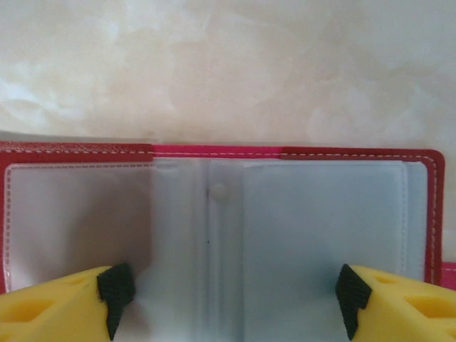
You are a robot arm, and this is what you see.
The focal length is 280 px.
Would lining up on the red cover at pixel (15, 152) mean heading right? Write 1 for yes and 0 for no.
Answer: 0
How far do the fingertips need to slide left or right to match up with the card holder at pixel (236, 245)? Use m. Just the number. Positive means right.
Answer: +0.002
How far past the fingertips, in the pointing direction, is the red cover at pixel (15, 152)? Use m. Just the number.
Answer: 0.017
